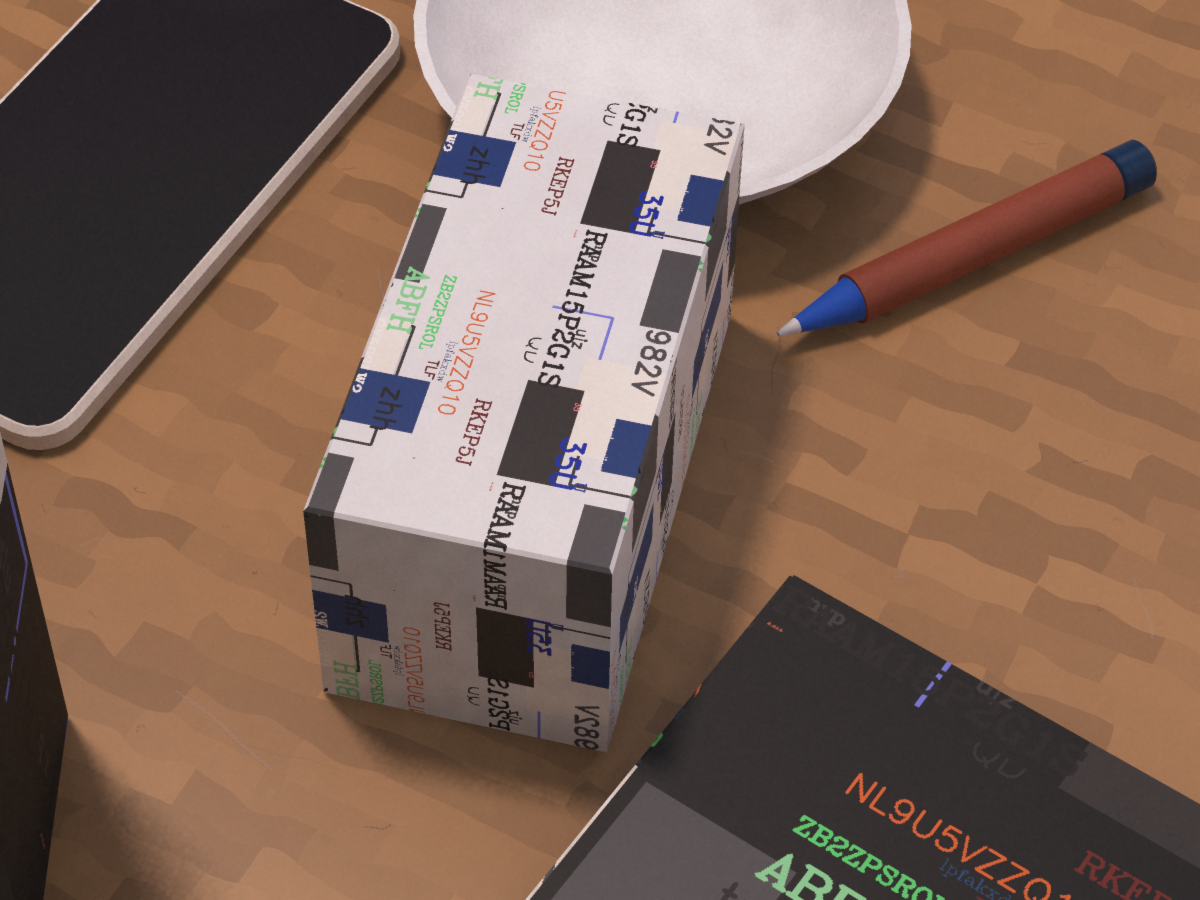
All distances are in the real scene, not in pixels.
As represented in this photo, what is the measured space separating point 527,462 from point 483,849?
85 mm

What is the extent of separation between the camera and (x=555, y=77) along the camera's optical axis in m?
0.754

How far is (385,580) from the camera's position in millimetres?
603

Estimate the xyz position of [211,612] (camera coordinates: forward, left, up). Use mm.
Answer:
(656, 86, -36)

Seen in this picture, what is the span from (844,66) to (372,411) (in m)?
0.198

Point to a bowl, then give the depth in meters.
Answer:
(691, 64), 0.757 meters

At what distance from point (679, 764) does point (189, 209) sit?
19.9 centimetres

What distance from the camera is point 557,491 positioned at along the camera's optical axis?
593 mm

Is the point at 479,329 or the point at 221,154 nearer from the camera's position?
the point at 479,329

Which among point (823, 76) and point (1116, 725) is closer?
point (1116, 725)

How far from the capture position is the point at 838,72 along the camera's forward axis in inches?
29.35

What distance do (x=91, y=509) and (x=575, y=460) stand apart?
13.4 centimetres

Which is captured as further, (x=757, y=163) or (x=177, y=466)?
(x=757, y=163)

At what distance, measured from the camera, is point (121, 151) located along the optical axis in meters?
0.730

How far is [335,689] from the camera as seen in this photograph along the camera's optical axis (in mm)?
641

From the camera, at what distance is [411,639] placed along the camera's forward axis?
618 mm

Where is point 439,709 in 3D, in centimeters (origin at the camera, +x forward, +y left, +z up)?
(63.7, 3.5, -5.6)

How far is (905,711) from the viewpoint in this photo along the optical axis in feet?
2.046
